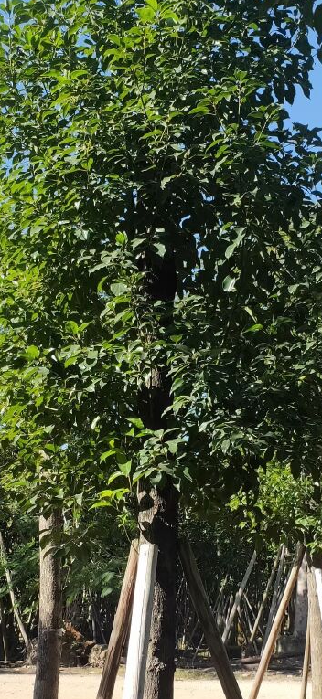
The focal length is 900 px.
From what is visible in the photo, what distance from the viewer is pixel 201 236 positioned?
12.5ft

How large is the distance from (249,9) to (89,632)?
16432mm

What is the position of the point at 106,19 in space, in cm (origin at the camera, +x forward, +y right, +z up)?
(379, -22, 136)

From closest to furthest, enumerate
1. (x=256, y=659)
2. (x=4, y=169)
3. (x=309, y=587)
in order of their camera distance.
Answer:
(x=4, y=169), (x=309, y=587), (x=256, y=659)

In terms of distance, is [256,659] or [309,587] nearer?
[309,587]

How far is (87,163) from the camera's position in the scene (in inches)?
136

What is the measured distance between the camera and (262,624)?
18300mm

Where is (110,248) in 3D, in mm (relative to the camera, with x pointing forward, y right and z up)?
(3731, -209, 413)

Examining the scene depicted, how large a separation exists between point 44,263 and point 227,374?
964 mm

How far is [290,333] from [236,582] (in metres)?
15.6

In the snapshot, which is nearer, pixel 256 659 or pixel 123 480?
pixel 123 480

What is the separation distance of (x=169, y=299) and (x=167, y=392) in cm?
45

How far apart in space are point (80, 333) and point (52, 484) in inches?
30.5

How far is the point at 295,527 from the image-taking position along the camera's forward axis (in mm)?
4249

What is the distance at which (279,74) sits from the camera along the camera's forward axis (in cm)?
375

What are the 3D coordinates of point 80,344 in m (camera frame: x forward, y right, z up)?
(3.67, -0.32, 0.02)

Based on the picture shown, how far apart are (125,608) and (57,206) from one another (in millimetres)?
1702

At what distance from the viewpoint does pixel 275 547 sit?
410 centimetres

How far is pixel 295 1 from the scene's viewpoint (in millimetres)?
3538

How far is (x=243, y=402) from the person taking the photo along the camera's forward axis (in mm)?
3257

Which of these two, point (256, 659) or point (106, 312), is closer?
point (106, 312)

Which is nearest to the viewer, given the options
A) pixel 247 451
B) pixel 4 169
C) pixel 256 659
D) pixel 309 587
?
pixel 247 451

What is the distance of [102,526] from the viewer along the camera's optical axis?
402 cm
